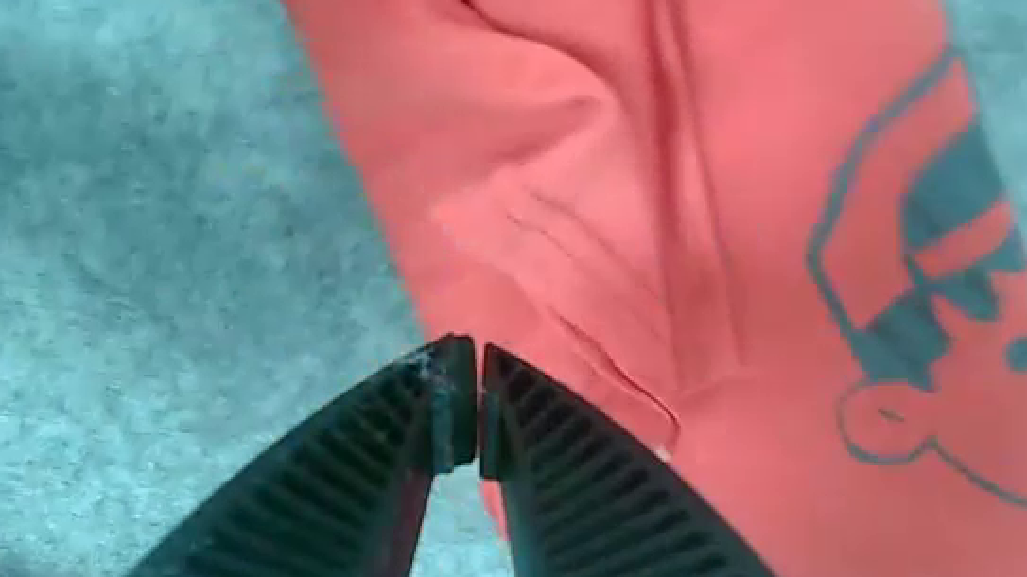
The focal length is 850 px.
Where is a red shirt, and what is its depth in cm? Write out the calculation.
Pixel: (666, 148)
Opposite edges: (428, 332), (976, 131)
Apparent size = sqrt((976 - 428)^2 + (332 - 131)^2) = 584 px
Real size ≈ 13.0 cm
Distance from the camera = focal length * real size / apparent size = 850 * 13.0 / 584 = 18.9 cm
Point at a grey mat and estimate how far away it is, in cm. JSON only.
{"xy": [101, 53], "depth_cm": 18.0}
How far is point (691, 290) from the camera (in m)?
0.19
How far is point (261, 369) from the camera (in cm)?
21.2
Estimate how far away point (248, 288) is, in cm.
20.3
